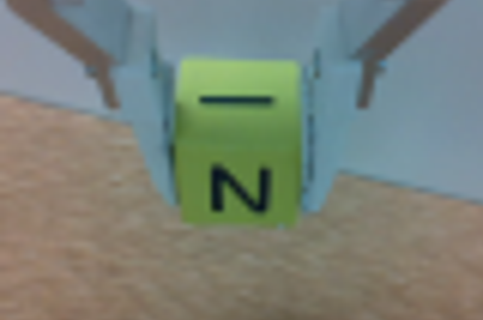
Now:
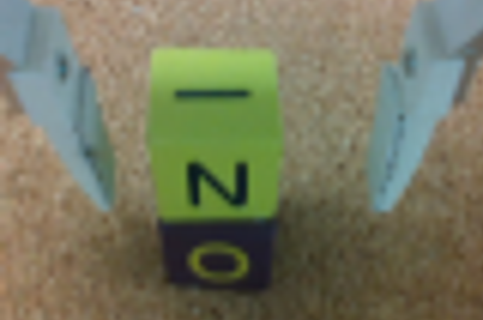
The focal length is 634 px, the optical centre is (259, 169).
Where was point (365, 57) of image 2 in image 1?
out of view
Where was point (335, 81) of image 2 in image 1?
out of view
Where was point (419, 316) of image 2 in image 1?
out of view
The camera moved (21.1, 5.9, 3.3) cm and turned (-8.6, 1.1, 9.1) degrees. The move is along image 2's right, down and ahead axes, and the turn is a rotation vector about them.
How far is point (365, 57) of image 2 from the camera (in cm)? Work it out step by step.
Same point in image 1: out of view, so can't triangulate
Estimated depth ≈ 27.1 cm
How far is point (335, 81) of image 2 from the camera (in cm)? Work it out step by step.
Same point in image 1: out of view, so can't triangulate
Estimated depth ≈ 26.2 cm
